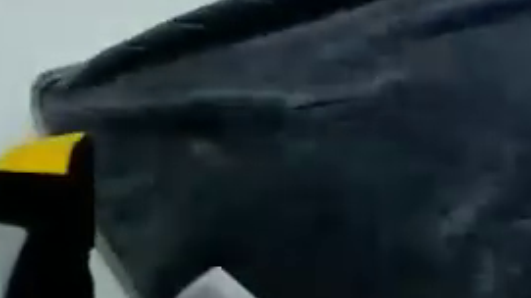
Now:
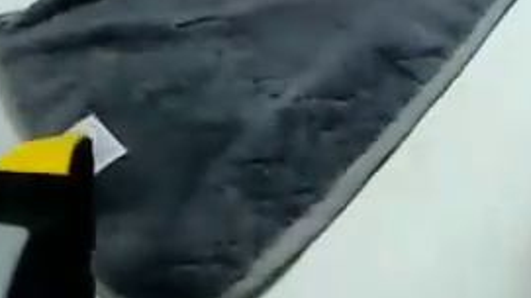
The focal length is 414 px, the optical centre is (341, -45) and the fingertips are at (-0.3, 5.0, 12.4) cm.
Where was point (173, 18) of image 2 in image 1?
[285, 99]
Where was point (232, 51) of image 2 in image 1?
[371, 150]
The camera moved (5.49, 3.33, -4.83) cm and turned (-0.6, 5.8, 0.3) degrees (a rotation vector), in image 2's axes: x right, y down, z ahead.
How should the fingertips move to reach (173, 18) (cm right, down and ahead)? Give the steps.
In image 1: (285, 99)
Lens distortion: noticeable, but triangulation still works here
Without the rotation = (285, 99) rotated by (0.6, -5.8, -0.3) degrees = (243, 97)
Disparity in y = 97 − 18 = 79 px
Pixels from centre = 97 − (-45) = 142 px
Depth = (focal length × move down − pixels from centre × move ahead) ÷ disparity = (414 × 3.33 − 142 × (-4.83)) ÷ 79 = (1378.62 − (-685.86)) ÷ 79 = 2064.48 ÷ 79 = 26.1 cm
Right of the camera ≈ -11.4 cm
Down from the camera ≈ 4.3 cm
From the fingertips = (right, down, depth) − fingertips = (-11.4, 4.3, 26.1) − (-0.3, 5.0, 12.4) = (-11.1, -0.7, 13.7) cm
Between the fingers? no
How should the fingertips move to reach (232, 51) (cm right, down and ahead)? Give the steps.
In image 1: (371, 150)
Lens distortion: too large to triangulate
Estimated depth ≈ 22.0 cm
Right of the camera ≈ -6.0 cm
Down from the camera ≈ 5.4 cm
From the fingertips = (right, down, depth) − fingertips = (-6.0, 5.4, 22.0) − (-0.3, 5.0, 12.4) = (-5.7, 0.4, 9.6) cm
Between the fingers? no
